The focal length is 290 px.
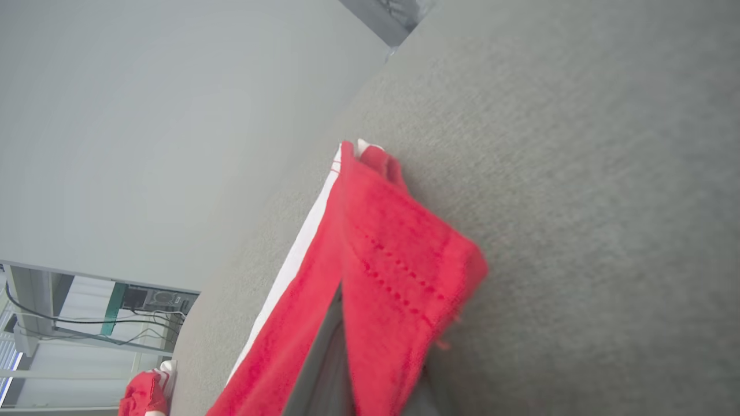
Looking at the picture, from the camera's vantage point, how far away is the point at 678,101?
0.060 metres

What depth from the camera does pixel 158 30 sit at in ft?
1.266

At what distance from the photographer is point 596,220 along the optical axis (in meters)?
0.066

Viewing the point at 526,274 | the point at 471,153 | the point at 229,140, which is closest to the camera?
the point at 526,274

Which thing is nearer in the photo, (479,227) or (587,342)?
(587,342)

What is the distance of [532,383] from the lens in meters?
0.068

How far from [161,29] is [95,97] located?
0.569ft

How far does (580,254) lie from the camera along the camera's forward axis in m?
0.067

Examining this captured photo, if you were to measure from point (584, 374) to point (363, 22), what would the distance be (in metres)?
0.507

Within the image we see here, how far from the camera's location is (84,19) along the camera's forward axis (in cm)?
35.6

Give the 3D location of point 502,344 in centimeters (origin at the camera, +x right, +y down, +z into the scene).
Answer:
(3.5, 3.0, 7.5)

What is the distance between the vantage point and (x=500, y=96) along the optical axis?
3.86 inches

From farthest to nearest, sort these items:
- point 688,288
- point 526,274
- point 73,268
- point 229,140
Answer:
point 73,268, point 229,140, point 526,274, point 688,288

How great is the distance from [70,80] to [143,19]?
16.6 centimetres

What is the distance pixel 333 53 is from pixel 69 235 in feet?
2.495

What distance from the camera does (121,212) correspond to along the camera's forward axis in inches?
25.37

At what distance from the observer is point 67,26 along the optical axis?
0.357 m

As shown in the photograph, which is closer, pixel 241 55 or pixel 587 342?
pixel 587 342

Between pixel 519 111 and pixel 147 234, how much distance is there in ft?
2.872

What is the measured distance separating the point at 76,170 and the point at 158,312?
3.612 feet

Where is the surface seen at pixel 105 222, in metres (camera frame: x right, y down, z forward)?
(-0.626, -0.024, 0.656)

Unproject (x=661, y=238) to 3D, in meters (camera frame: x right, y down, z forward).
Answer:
(0.060, 0.001, 0.056)

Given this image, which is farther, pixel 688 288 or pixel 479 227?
pixel 479 227
